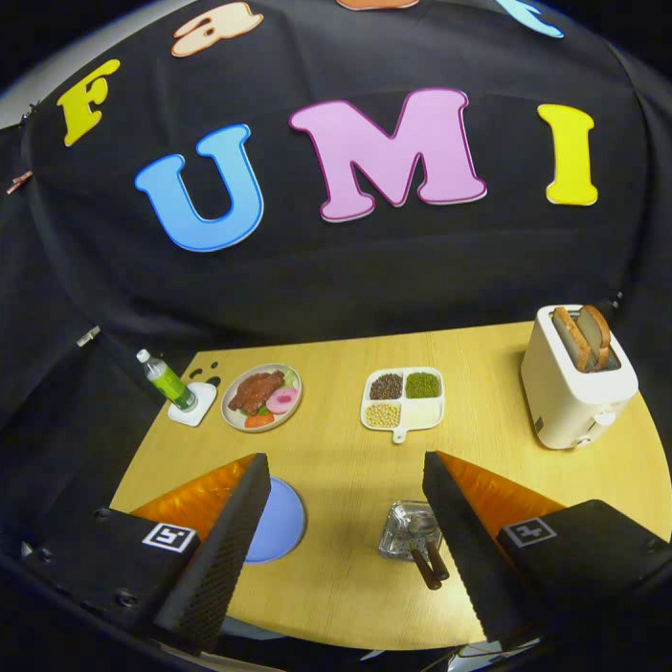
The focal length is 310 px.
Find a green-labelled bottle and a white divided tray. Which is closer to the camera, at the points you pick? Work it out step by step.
Green-labelled bottle: pixel (160, 373), depth ≈ 67.8 cm
White divided tray: pixel (419, 410), depth ≈ 57.7 cm
Comparison: 57.7 < 67.8
Closer: white divided tray
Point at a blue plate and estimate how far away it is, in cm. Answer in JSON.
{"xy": [279, 529], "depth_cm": 42.9}
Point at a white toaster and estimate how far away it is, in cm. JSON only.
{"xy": [576, 400], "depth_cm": 32.4}
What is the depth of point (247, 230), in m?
0.711
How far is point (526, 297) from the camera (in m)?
0.752
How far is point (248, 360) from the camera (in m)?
0.902
